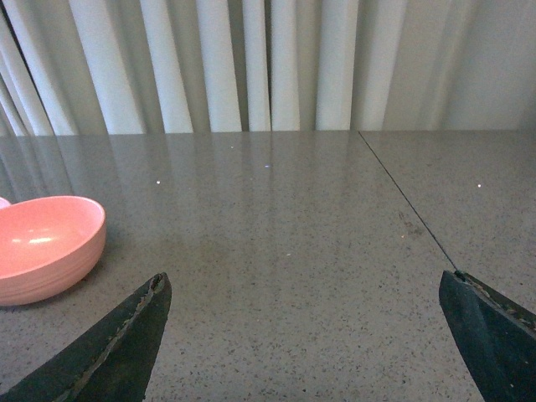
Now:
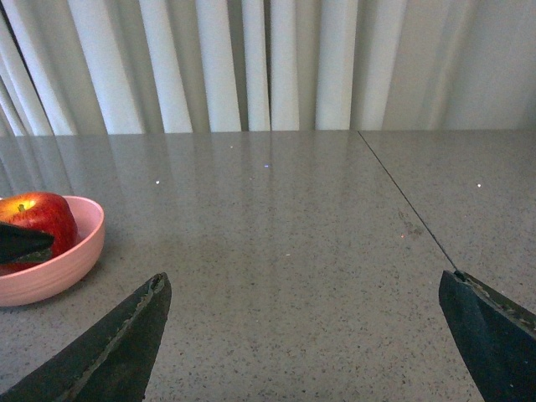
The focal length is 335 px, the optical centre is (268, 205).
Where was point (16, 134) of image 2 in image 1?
[17, 134]
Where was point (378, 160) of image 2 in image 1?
[379, 160]
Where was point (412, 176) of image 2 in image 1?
[412, 176]
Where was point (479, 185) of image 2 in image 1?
[479, 185]
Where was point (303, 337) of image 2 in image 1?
[304, 336]
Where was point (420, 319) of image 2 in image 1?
[421, 319]
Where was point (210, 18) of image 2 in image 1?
[211, 18]
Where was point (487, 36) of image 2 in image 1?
[488, 36]
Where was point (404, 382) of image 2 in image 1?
[404, 381]
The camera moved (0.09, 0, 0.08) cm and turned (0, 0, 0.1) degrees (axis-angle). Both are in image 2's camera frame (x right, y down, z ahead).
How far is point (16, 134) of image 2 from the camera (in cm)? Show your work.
In image 1: (17, 134)
Lens distortion: small
With the camera's turn undone = (17, 134) rotated by (0, 0, -0.1) degrees = (17, 134)
Disparity in x = 17 − 16 = 1 px, too small to triangulate
Estimated depth ≈ 73.0 cm
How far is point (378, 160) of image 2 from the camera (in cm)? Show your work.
In image 1: (379, 160)
Lens distortion: small
With the camera's turn undone = (379, 160) rotated by (0, 0, -0.1) degrees = (379, 160)
Disparity in x = 379 − 378 = 1 px, too small to triangulate
Estimated depth ≈ 57.4 cm
